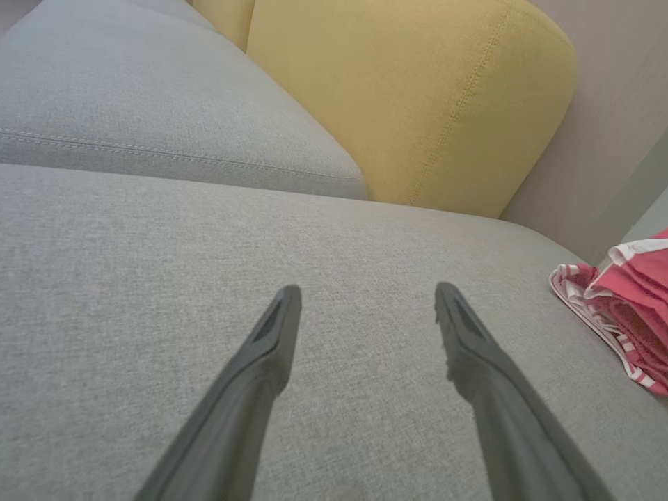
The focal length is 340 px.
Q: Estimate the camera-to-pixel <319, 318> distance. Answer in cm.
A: about 19.9 cm
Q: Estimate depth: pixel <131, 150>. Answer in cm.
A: about 41.1 cm
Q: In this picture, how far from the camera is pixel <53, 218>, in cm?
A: about 21.0 cm
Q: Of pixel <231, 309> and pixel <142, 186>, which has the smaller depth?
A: pixel <231, 309>
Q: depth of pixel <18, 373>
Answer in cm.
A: about 12.9 cm
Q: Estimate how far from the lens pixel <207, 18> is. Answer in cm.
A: about 172.1 cm
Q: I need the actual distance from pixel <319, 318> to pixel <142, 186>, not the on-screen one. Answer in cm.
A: about 19.1 cm
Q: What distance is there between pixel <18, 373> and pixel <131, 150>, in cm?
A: about 34.4 cm
